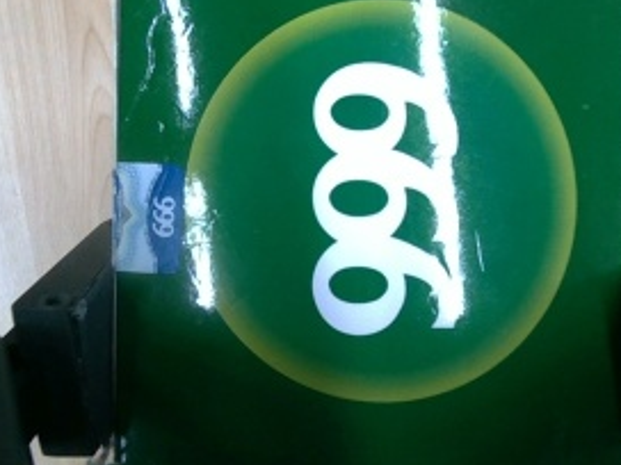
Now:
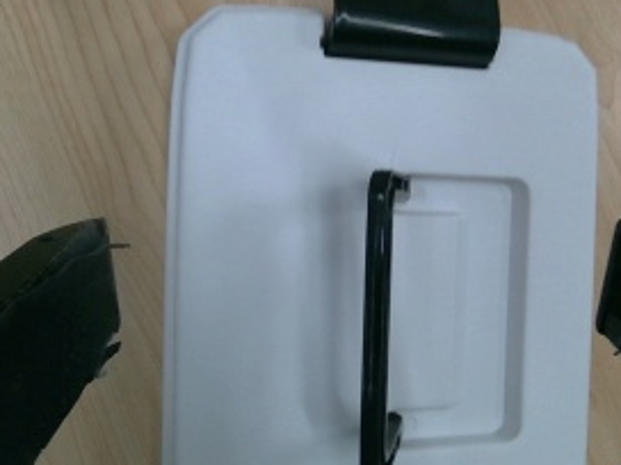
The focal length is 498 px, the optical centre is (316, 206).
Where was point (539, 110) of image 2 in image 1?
hidden
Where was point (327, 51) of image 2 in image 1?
hidden
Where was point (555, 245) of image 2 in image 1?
hidden
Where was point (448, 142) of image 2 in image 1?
hidden
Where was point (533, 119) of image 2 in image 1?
hidden
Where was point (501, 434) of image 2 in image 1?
out of view
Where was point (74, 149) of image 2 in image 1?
hidden
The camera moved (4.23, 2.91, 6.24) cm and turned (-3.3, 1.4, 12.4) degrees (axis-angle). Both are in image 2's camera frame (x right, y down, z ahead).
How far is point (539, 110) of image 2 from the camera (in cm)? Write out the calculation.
Match in image 1: hidden, so can't triangulate
Estimated depth ≈ 20.5 cm
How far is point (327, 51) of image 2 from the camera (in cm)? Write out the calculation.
Match in image 1: hidden, so can't triangulate
Estimated depth ≈ 18.8 cm
